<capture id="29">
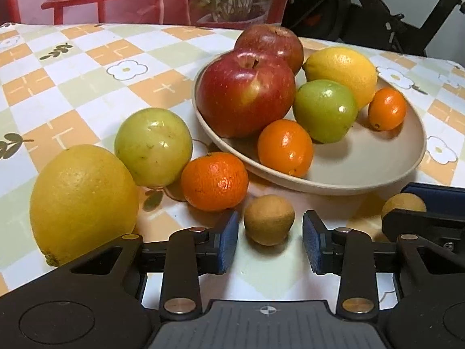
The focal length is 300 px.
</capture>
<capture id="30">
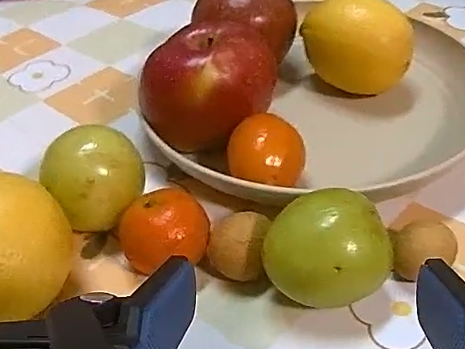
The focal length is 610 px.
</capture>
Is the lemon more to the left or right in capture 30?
Right.
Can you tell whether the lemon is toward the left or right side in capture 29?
Left.
